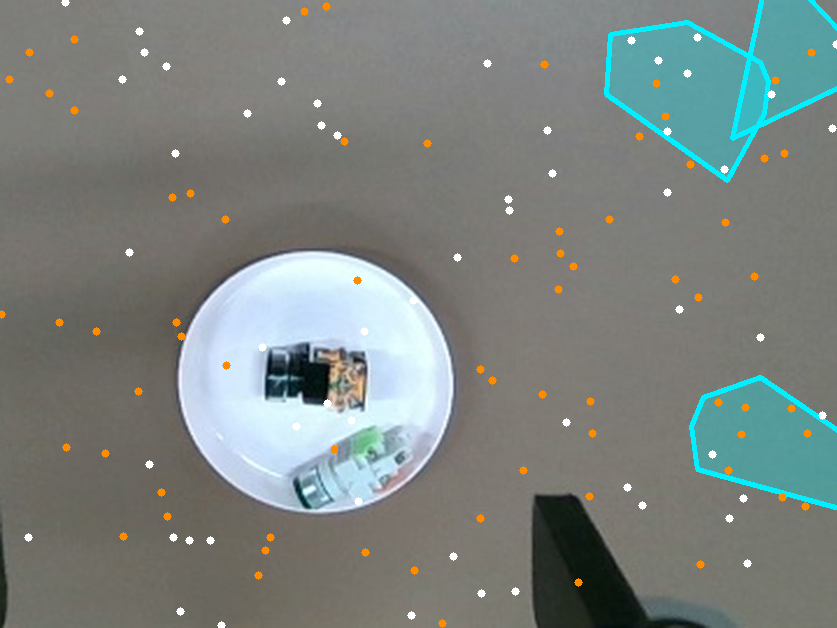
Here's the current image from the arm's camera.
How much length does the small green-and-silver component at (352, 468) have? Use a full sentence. In real life, the small green-and-silver component at (352, 468) is about 0.087 m long.
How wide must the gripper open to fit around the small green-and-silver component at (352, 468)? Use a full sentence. The small green-and-silver component at (352, 468) measures 0.042 m across.
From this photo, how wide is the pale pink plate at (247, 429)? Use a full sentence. In reality, the pale pink plate at (247, 429) is 0.182 m wide.
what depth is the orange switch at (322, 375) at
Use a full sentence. From the viewpoint of this photo, the orange switch at (322, 375) is 0.589 m away.
